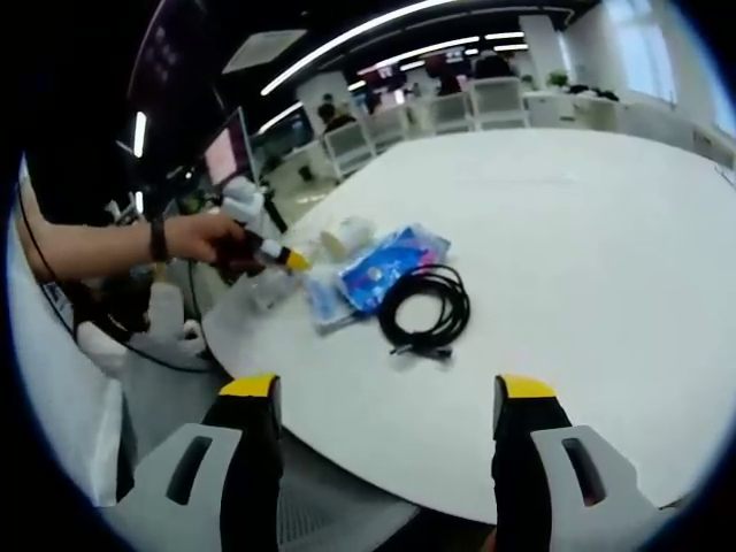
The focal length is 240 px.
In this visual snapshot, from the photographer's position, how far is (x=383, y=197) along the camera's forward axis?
60.6 centimetres

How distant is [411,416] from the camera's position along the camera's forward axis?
193mm

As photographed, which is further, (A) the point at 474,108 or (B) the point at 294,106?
(B) the point at 294,106

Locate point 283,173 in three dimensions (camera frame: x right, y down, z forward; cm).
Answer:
(-171.0, -176.3, 392.6)

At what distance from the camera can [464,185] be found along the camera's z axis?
1.663ft

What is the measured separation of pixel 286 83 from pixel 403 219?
15.117 feet

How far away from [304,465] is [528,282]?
1.055ft

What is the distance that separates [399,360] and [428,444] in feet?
0.32

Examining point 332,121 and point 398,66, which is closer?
point 332,121

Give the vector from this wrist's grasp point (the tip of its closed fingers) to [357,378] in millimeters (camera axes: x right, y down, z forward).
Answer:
(-34, 62, 117)

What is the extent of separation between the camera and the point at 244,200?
33.5cm

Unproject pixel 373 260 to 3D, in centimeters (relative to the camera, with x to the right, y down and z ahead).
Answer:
(-0.7, -1.4, 34.3)

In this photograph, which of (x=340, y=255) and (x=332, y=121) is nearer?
(x=340, y=255)

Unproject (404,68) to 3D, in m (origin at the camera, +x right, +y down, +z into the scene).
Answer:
(0.387, -3.005, 2.684)

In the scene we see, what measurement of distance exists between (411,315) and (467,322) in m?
0.07

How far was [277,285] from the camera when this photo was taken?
0.46 meters

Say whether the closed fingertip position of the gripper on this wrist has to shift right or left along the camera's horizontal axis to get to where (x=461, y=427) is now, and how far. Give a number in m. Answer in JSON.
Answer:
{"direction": "right", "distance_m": 0.060}

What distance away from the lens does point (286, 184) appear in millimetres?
4033

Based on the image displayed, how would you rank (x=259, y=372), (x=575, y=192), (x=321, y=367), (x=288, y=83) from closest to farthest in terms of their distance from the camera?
(x=321, y=367), (x=259, y=372), (x=575, y=192), (x=288, y=83)

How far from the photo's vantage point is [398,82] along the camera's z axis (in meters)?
2.83

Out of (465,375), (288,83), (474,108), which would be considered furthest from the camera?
(288,83)

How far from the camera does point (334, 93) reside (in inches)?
129.85

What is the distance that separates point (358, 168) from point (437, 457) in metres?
2.62

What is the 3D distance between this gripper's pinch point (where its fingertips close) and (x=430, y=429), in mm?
103

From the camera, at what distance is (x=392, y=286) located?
1.016 feet

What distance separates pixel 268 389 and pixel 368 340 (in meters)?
0.20

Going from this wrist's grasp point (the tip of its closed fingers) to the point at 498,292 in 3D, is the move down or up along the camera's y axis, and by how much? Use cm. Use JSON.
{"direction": "up", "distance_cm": 2.9}
